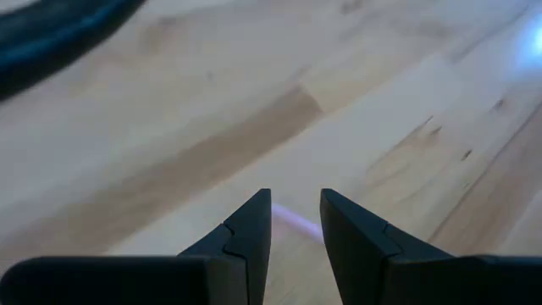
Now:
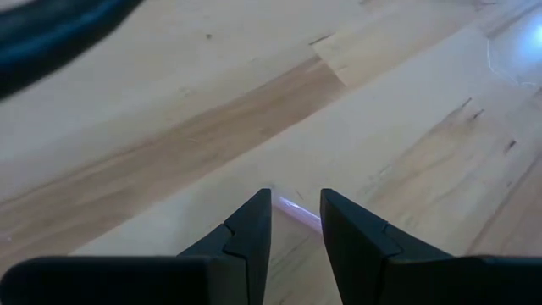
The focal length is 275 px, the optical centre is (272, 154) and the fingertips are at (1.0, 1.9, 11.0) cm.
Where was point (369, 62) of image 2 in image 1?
[343, 90]
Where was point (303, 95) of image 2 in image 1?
[287, 121]
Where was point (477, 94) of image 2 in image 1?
[438, 112]
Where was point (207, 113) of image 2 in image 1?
[208, 139]
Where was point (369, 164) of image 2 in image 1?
[343, 174]
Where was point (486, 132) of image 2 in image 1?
[446, 144]
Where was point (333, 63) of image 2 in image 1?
[311, 93]
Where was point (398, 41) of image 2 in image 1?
[369, 70]
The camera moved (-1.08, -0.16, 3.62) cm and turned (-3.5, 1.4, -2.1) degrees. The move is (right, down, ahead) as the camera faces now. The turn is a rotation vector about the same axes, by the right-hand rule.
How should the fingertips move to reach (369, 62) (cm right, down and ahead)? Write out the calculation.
Same point in image 1: (343, 90)
Lens distortion: small
With the camera's turn undone = (343, 90) rotated by (3.5, -1.4, 2.1) degrees = (340, 75)
Disparity in x = 340 − 369 = -29 px
Pixels from centre = 340 − 272 = 68 px
Depth = (focal length × move right − pixels from centre × move ahead) ÷ disparity = (275 × (-1.08) − 68 × 3.62) ÷ (-29) = (-297 − 246.16) ÷ (-29) = -543.16 ÷ (-29) = 18.7 cm
Right of the camera = (x − centre x) × depth ÷ focal length = (369 − 272) × 18.7 ÷ 275 = 6.6 cm
Down from the camera = (y − centre y) × depth ÷ focal length = (62 − 154) × 18.7 ÷ 275 = -6.3 cm
Offset = (right, down, depth) − fingertips = (6.6, -6.3, 18.7) − (1.0, 1.9, 11.0) = (5.6, -8.2, 7.7) cm
Would the fingertips close on that exact spot? no
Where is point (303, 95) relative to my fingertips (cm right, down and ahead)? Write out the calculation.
Same point in image 1: (287, 121)
Lens distortion: small
With the camera's turn undone = (287, 121) rotated by (3.5, -1.4, 2.1) degrees = (282, 104)
Disparity in x = 282 − 303 = -21 px
Pixels from centre = 282 − 272 = 10 px
Depth = (focal length × move right − pixels from centre × move ahead) ÷ disparity = (275 × (-1.08) − 10 × 3.62) ÷ (-21) = (-297 − 36.2) ÷ (-21) = -333.2 ÷ (-21) = 15.9 cm
Right of the camera = (x − centre x) × depth ÷ focal length = (303 − 272) × 15.9 ÷ 275 = 1.8 cm
Down from the camera = (y − centre y) × depth ÷ focal length = (95 − 154) × 15.9 ÷ 275 = -3.4 cm
Offset = (right, down, depth) − fingertips = (1.8, -3.4, 15.9) − (1.0, 1.9, 11.0) = (0.8, -5.3, 4.9) cm
Would the fingertips close on that exact spot? no
